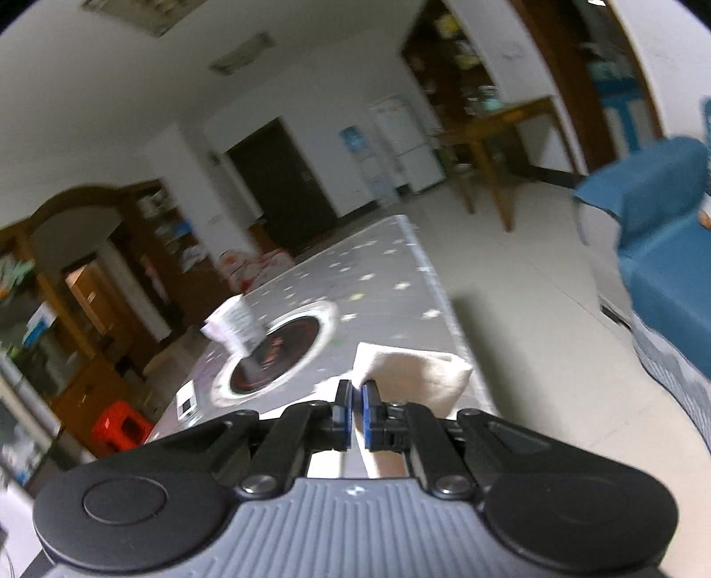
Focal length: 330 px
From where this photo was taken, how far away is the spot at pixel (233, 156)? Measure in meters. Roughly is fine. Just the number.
4.48

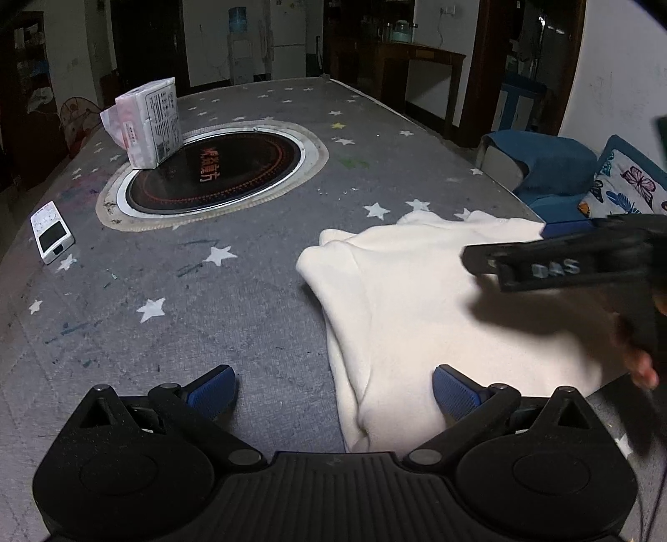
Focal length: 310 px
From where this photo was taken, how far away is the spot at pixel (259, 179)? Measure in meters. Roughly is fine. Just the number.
0.32

